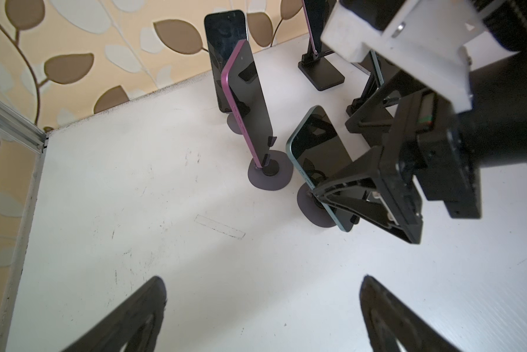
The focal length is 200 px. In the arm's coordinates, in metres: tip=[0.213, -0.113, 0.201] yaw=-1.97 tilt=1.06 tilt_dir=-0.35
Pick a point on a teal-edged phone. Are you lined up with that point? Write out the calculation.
Teal-edged phone: pixel (317, 146)
Spot straight below the gripper: (274, 307)
Gap right in the picture ≈ 0.057 m
Gap up in the picture ≈ 0.136 m
Picture right, in the arm's axes = (cos(yaw), sin(yaw)) = (cos(-1.97), sin(-1.97)) = (-0.389, -0.921)
Picture up, in the arm's axes = (-sin(yaw), cos(yaw)) = (0.921, -0.389)
Move = gap right · picture right + gap up · picture up = 0.057 · (-0.389, -0.921) + 0.136 · (0.921, -0.389) = (0.103, -0.105) m
Target = tip + move = (0.213, -0.113) + (0.103, -0.105) = (0.316, -0.218) m
Distance to move = √(0.103² + (-0.105)²) = 0.147 m
Lined up (within 0.02 m)? 0.147 ≥ 0.02, so no
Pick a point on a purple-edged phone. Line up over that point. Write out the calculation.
Purple-edged phone: pixel (247, 100)
Spot straight below the gripper: (274, 307)
Gap right in the picture ≈ -0.020 m
Gap up in the picture ≈ 0.186 m
Picture right, in the arm's axes = (cos(yaw), sin(yaw)) = (cos(-1.97), sin(-1.97)) = (-0.389, -0.921)
Picture up, in the arm's axes = (-sin(yaw), cos(yaw)) = (0.921, -0.389)
Move = gap right · picture right + gap up · picture up = -0.020 · (-0.389, -0.921) + 0.186 · (0.921, -0.389) = (0.179, -0.054) m
Target = tip + move = (0.213, -0.113) + (0.179, -0.054) = (0.392, -0.167) m
Distance to move = √(0.179² + (-0.054)²) = 0.187 m
Lined up before the move (within 0.02 m)? 0.187 ≥ 0.02, so no
